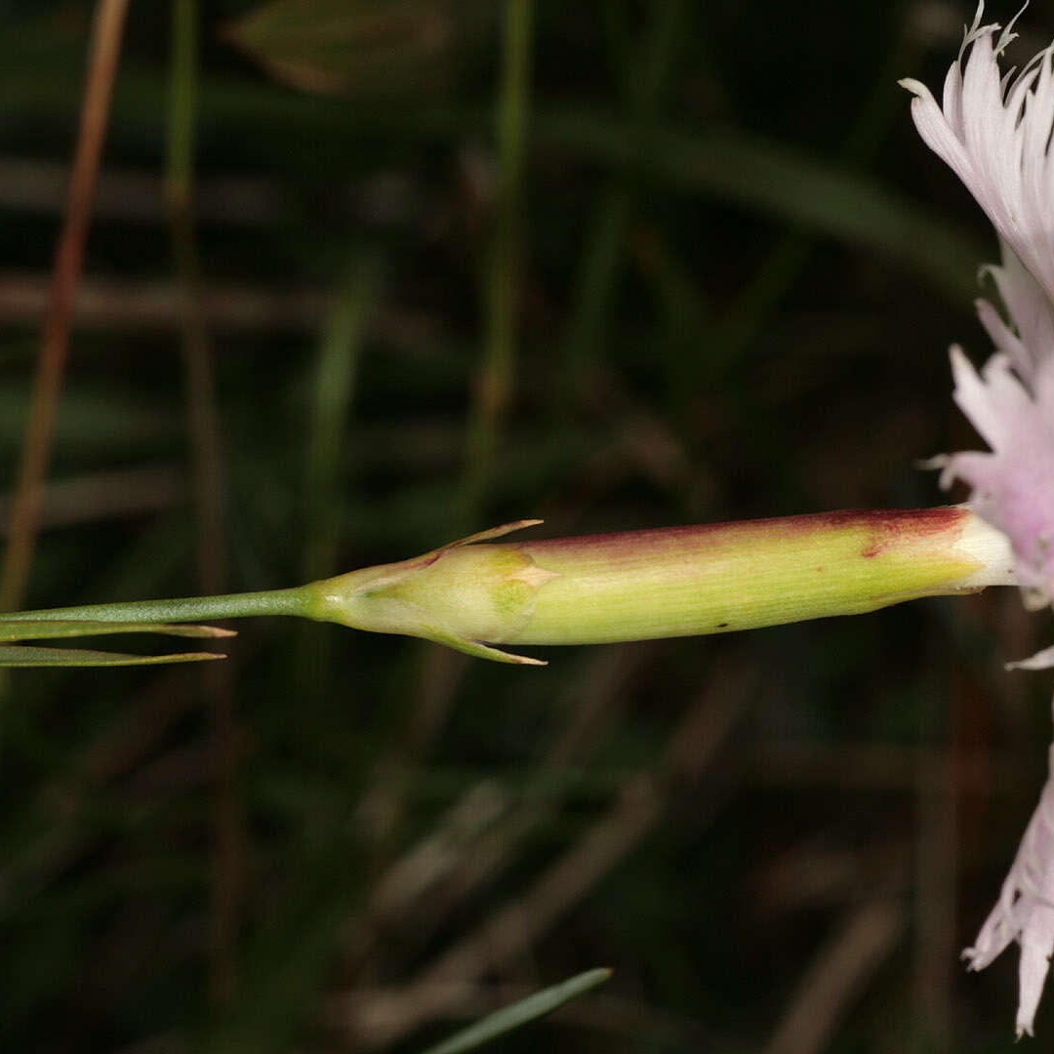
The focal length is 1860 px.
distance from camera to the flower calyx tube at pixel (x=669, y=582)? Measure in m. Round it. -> 0.06
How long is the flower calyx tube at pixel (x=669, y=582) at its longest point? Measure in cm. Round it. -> 2
